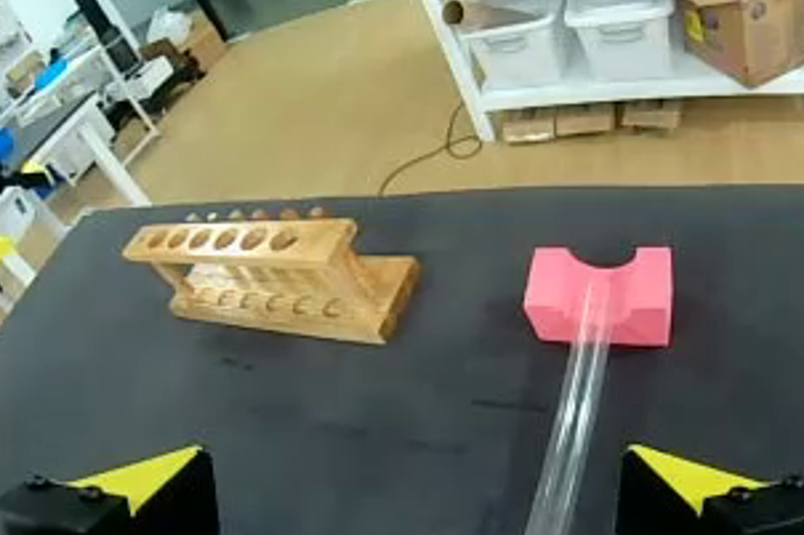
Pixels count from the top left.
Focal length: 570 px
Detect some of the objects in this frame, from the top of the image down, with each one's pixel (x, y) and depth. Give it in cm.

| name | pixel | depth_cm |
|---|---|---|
| brown cardboard box | [658, 113] | 154.1 |
| brown cardboard box | [584, 118] | 166.6 |
| brown cardboard box | [520, 126] | 177.7 |
| wooden test tube rack | [296, 275] | 40.3 |
| pink foam block | [642, 288] | 28.5 |

